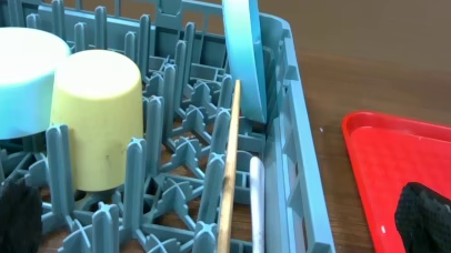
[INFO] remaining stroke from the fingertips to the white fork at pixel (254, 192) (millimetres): 152
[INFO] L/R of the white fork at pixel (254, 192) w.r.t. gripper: right
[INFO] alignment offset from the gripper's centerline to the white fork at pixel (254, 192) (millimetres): right 29 / down 143
